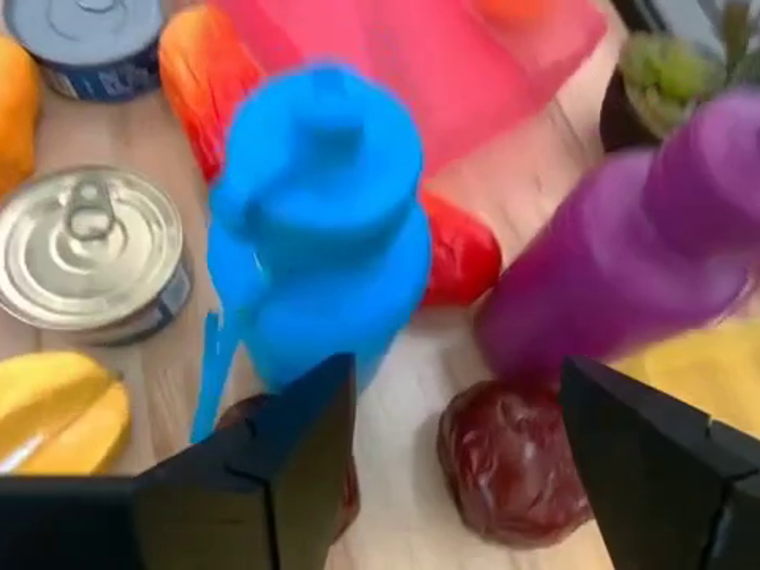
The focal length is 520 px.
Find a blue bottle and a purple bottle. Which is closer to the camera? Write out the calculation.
Blue bottle: pixel (325, 222), depth ~ 11.4 cm
Purple bottle: pixel (681, 238), depth ~ 16.5 cm
Comparison: 11.4 < 16.5
Answer: blue bottle
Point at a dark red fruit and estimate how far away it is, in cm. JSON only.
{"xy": [513, 452], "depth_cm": 21.8}
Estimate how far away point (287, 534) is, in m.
0.07
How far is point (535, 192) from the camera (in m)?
0.35
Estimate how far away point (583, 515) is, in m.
0.21
